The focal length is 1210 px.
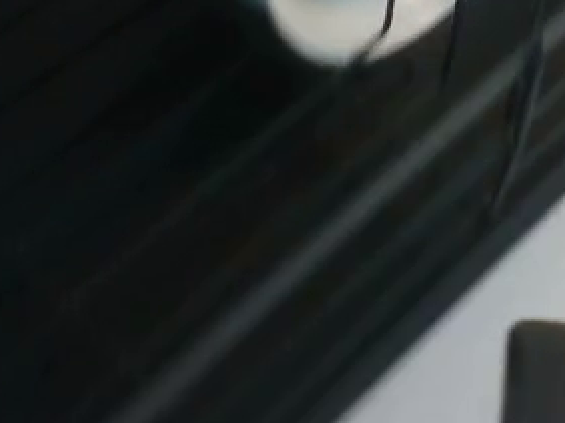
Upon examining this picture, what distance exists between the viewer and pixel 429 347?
42.2cm

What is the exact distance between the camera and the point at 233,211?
16.49 inches

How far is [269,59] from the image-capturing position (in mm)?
451

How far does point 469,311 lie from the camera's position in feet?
1.393

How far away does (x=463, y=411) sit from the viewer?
1.312 feet

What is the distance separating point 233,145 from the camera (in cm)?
43.2

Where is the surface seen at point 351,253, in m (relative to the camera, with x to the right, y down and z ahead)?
(0.023, 0.014, 0.403)

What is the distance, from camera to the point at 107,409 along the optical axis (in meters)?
0.386

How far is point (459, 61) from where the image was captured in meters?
0.446

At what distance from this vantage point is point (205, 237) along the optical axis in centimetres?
41.4

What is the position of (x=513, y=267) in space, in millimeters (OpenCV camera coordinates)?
(82, 20, 427)
